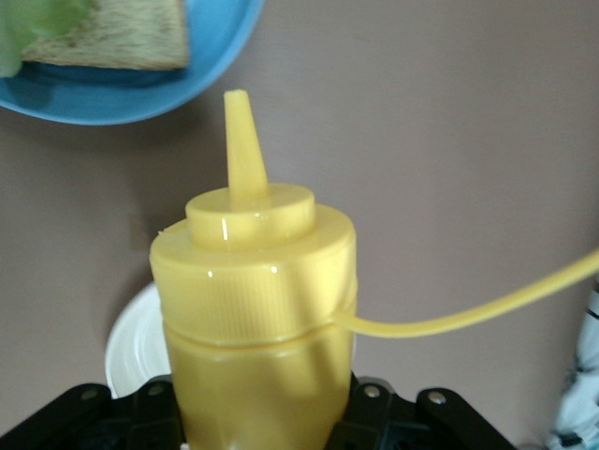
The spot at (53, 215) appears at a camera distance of 9 in.
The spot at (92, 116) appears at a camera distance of 8 in.
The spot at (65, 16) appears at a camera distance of 7 in.
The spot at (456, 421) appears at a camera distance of 4 in.
